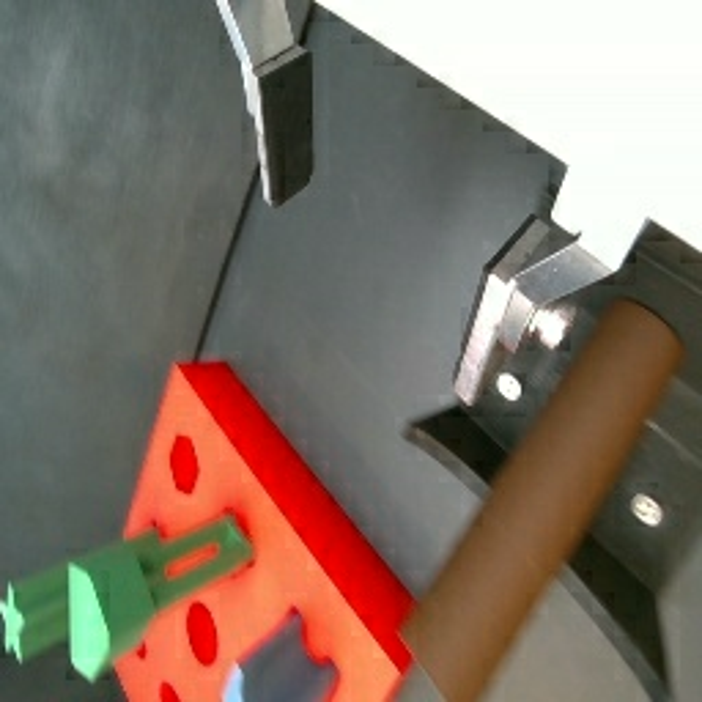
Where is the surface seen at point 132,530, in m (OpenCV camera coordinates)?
(-0.181, 0.114, 0.368)

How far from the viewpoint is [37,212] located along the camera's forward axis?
323mm

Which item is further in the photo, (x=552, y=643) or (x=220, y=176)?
(x=220, y=176)

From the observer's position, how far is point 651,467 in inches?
8.01

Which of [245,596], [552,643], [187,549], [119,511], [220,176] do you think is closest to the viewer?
[552,643]

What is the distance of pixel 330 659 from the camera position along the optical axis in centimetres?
25.6

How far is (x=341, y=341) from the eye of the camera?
0.307 metres

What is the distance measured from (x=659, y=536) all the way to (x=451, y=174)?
180 millimetres

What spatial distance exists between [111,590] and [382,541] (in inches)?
6.44

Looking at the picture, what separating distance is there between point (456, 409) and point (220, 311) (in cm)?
22.1

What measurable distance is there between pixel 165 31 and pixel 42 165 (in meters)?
0.118

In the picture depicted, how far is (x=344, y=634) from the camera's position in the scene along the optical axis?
25.1 cm

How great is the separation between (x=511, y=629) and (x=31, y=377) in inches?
15.53

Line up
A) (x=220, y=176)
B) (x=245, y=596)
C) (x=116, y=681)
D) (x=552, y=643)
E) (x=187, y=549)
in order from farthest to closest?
(x=116, y=681) > (x=220, y=176) > (x=245, y=596) > (x=187, y=549) > (x=552, y=643)

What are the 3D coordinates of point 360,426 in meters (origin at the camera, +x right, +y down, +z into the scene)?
(0.012, 0.038, 0.300)

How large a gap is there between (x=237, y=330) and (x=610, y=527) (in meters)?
0.282

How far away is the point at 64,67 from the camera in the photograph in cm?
29.5

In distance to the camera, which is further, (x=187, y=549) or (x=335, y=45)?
(x=335, y=45)

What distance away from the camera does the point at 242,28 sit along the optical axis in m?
0.120

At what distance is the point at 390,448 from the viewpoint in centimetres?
28.8

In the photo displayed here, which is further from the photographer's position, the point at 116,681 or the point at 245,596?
the point at 116,681

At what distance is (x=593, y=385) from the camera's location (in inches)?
7.13

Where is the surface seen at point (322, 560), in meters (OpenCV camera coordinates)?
(-0.013, 0.095, 0.264)
